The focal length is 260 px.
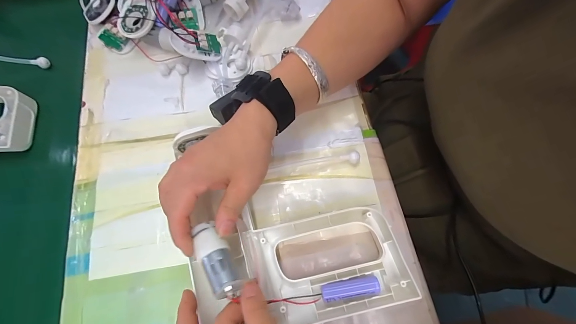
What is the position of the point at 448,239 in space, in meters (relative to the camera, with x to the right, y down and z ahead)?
(0.187, 0.090, 0.300)

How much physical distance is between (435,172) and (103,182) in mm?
375

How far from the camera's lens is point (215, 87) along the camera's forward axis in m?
0.309

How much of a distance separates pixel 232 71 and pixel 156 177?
0.156 m

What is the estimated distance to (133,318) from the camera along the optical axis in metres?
0.246

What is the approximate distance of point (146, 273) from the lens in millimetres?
258

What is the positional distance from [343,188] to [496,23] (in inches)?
7.01

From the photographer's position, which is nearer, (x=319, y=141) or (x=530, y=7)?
(x=530, y=7)

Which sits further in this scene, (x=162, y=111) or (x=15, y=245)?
(x=15, y=245)

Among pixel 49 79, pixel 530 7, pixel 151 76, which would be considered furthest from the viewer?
pixel 49 79

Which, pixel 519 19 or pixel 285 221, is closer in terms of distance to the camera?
pixel 519 19

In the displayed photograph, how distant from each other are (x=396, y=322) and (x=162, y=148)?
30.0 centimetres

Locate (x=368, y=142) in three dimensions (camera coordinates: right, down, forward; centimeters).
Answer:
(9.2, -2.2, 29.3)

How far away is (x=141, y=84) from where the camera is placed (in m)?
0.333

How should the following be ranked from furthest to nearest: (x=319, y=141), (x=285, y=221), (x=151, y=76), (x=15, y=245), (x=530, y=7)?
(x=15, y=245)
(x=151, y=76)
(x=319, y=141)
(x=285, y=221)
(x=530, y=7)

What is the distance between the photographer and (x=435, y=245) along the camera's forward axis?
31.5 centimetres

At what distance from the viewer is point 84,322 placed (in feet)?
0.805

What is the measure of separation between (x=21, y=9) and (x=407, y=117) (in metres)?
0.633

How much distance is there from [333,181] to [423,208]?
0.120 metres

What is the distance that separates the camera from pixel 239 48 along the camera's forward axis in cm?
33.2

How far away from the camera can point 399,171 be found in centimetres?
33.0

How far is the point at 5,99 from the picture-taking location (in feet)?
1.085

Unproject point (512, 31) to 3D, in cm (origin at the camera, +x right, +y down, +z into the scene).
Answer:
(14.1, -8.2, 16.2)
